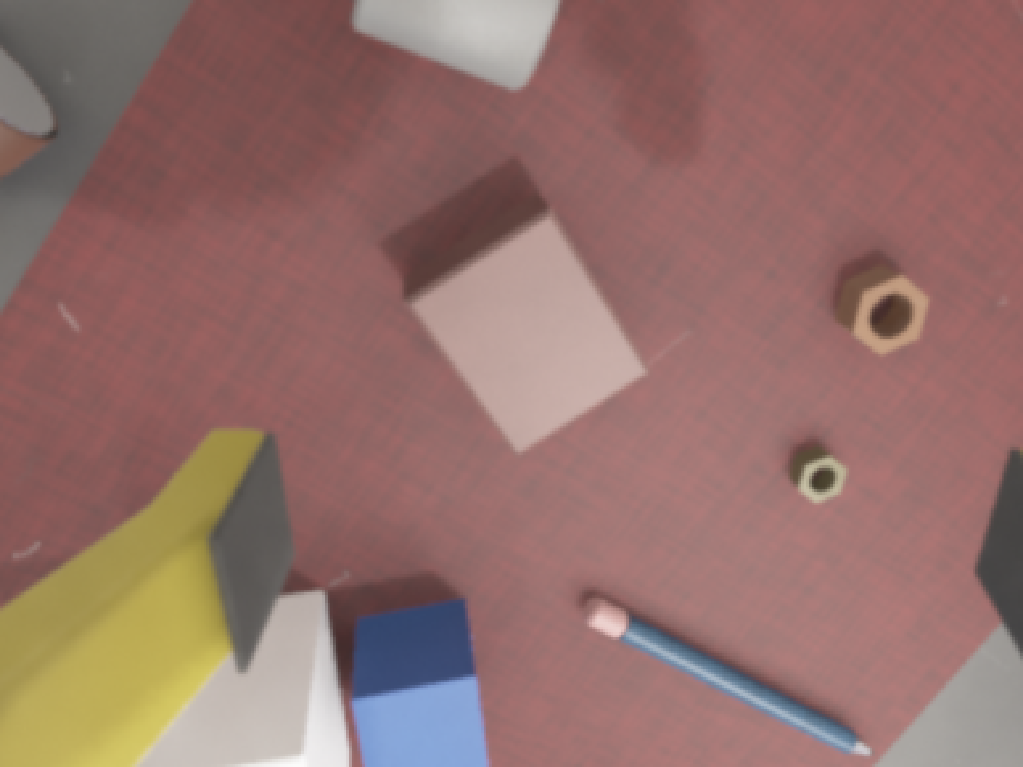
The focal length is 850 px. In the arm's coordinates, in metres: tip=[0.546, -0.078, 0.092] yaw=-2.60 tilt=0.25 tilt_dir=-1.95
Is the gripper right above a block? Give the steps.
Block: at (524, 323)
Going straight down, the gripper lands at: (551, 335)
Offset right in the picture ≈ -0.007 m
Offset up in the picture ≈ 0.003 m
Picture right, in the arm's axes = (cos(yaw), sin(yaw)) = (cos(-2.60), sin(-2.60)) = (-0.857, -0.516)
Picture up, in the arm's axes = (-sin(yaw), cos(yaw)) = (0.516, -0.857)
Move = offset right × picture right + offset up × picture up = -0.007 × (-0.857, -0.516) + 0.003 × (0.516, -0.857) = (0.008, 0.001) m
Goal = tip + move = (0.546, -0.078) + (0.008, 0.001) = (0.554, -0.077) m
Length of the move = √(0.008² + 0.001²) = 0.008 m
Lined up (within 0.02 m)? 0.008 < 0.02, so yes
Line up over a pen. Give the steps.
Pen: at (720, 675)
Going straight down, the gripper lands at: (551, 335)
Offset right in the picture ≈ 0.054 m
Offset up in the picture ≈ -0.116 m
Picture right, in the arm's axes = (cos(yaw), sin(yaw)) = (cos(-2.60), sin(-2.60)) = (-0.857, -0.516)
Picture up, in the arm's axes = (-sin(yaw), cos(yaw)) = (0.516, -0.857)
Move = offset right × picture right + offset up × picture up = 0.054 × (-0.857, -0.516) + (-0.116) × (0.516, -0.857) = (-0.106, 0.072) m
Goal = tip + move = (0.546, -0.078) + (-0.106, 0.072) = (0.440, -0.006) m
Length of the move = √((-0.106)² + 0.072²) = 0.128 m
Lined up already (within 0.02 m)? 0.128 ≥ 0.02, so no
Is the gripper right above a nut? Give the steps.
Nut: at (894, 321)
Going straight down, the gripper lands at: (551, 335)
Offset right in the picture ≈ 0.097 m
Offset up in the picture ≈ -0.008 m
Picture right, in the arm's axes = (cos(yaw), sin(yaw)) = (cos(-2.60), sin(-2.60)) = (-0.857, -0.516)
Picture up, in the arm's axes = (-sin(yaw), cos(yaw)) = (0.516, -0.857)
Move = offset right × picture right + offset up × picture up = 0.097 × (-0.857, -0.516) + (-0.008) × (0.516, -0.857) = (-0.087, -0.043) m
Goal = tip + move = (0.546, -0.078) + (-0.087, -0.043) = (0.459, -0.121) m
Length of the move = √((-0.087)² + (-0.043)²) = 0.097 m
Lined up (within 0.02 m)? 0.097 ≥ 0.02, so no
